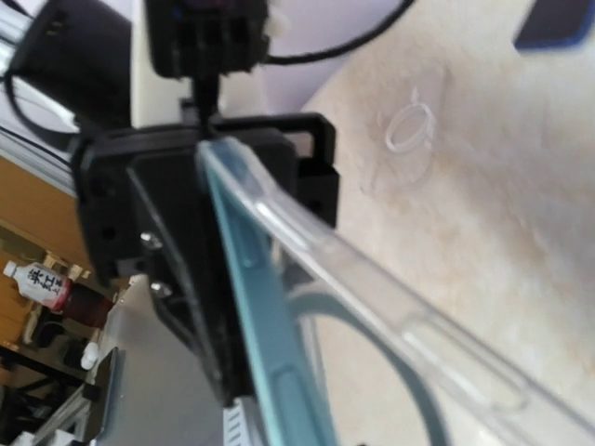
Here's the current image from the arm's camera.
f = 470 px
Input: Give me the range from the camera to pixel column 363, row 235.
1) 13.1cm 2) 23.6cm 3) 42.3cm 4) 76.0cm
Output: 3) 42.3cm
Input: If I drew a straight line from pixel column 176, row 241 to pixel column 268, row 152, how long would it be?
1) 4.3cm 2) 2.3cm
Output: 1) 4.3cm
Input: Is pixel column 10, row 426 at a shallower depth than pixel column 159, row 179?
1) No 2) Yes
Output: 1) No
Input: What is the distance between the camera and pixel column 178, row 267?
1) 19.0cm 2) 12.1cm
Output: 2) 12.1cm
